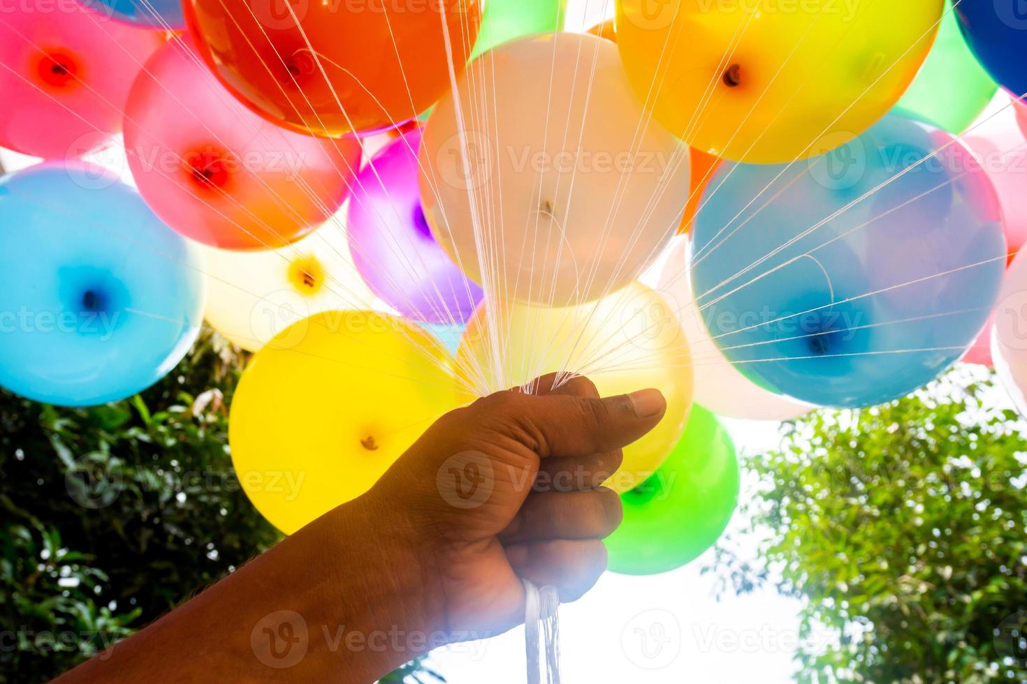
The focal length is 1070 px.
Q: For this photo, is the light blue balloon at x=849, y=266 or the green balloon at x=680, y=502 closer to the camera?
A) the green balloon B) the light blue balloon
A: B) the light blue balloon
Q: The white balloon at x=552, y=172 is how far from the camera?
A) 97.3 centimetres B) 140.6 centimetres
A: A) 97.3 centimetres
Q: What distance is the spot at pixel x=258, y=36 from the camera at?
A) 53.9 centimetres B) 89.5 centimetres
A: B) 89.5 centimetres
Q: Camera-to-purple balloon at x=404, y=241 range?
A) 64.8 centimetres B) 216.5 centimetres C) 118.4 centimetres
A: C) 118.4 centimetres
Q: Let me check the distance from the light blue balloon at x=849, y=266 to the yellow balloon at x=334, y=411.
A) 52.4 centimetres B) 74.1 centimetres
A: A) 52.4 centimetres
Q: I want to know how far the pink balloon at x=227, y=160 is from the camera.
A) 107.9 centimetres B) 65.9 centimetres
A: A) 107.9 centimetres
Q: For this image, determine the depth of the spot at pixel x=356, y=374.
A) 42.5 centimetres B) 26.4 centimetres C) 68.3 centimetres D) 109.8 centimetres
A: D) 109.8 centimetres
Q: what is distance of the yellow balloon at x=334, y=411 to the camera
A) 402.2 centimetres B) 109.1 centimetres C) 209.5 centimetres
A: B) 109.1 centimetres
